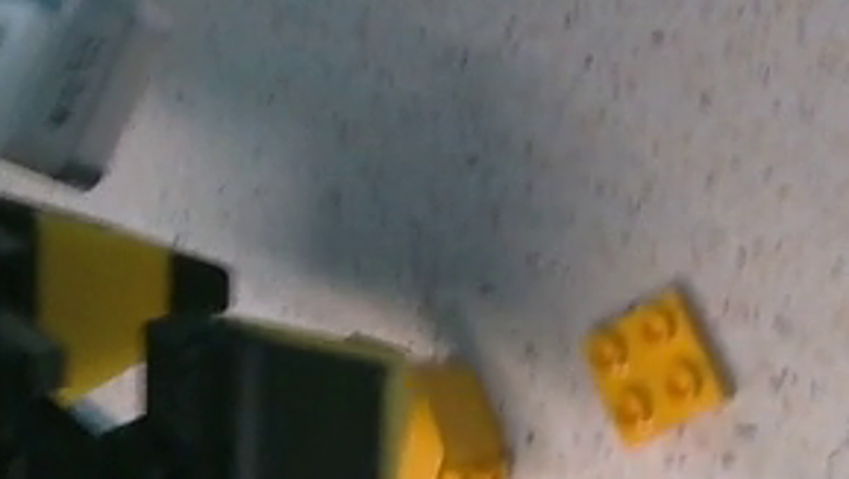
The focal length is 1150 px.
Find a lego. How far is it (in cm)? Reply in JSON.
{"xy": [656, 368], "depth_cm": 30.3}
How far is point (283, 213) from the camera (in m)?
0.392
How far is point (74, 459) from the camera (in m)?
0.216
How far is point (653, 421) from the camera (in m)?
0.300
